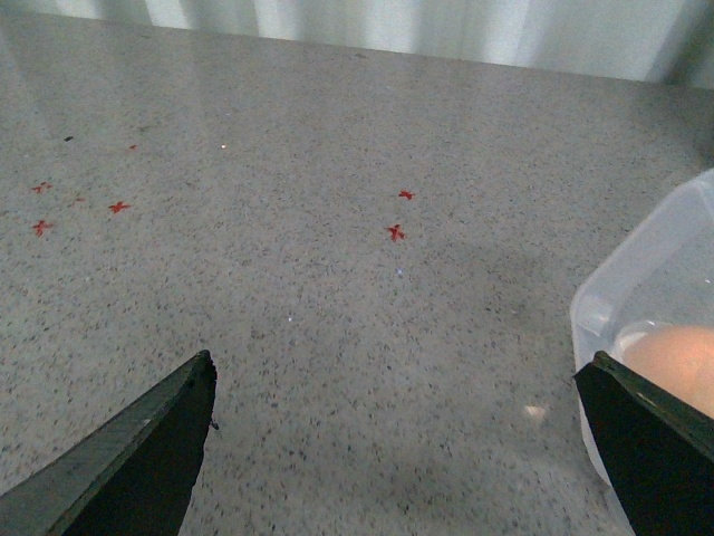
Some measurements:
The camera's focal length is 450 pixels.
Tell me the depth offset from the spot at column 701, row 376 to the spot at column 206, row 112. I need it in centimetres. Number only.
Answer: 26.0
Does the spot at column 296, row 226 or the spot at column 484, row 456 sit farther from the camera?
Answer: spot at column 296, row 226
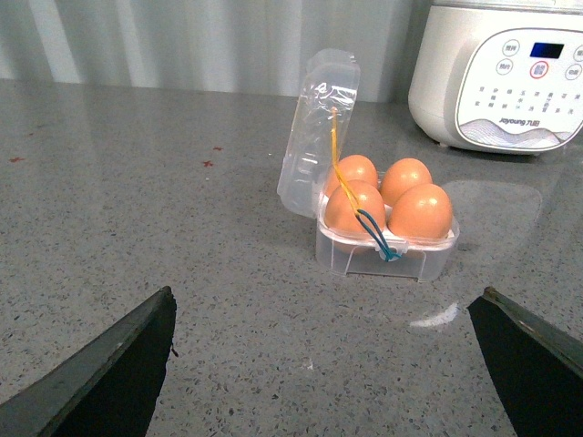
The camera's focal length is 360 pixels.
Tell me the depth offset from the spot at column 520, row 257 to the spot at column 203, row 174. I need it in centimetres. Number only.
Answer: 9.6
Does the spot at column 122, row 272 or the spot at column 168, row 45 sit farther from the camera?
Answer: spot at column 168, row 45
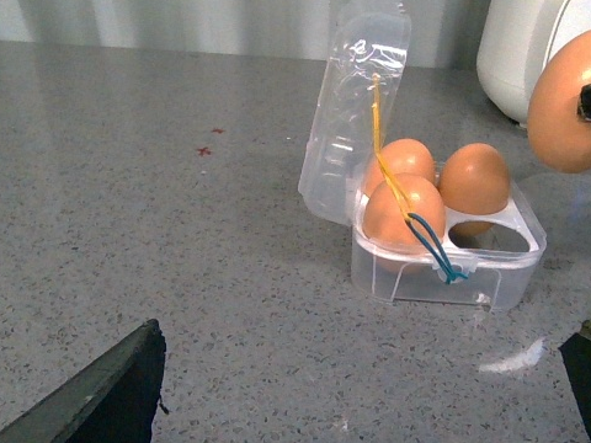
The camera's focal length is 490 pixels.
Tell me the depth offset from the spot at column 62, row 415 to the spot at column 164, row 86. I need it in centimetres. Number only.
Answer: 49.7
Does the spot at column 441, row 303 or the spot at column 237, row 156 sit farther from the camera?
Answer: spot at column 237, row 156
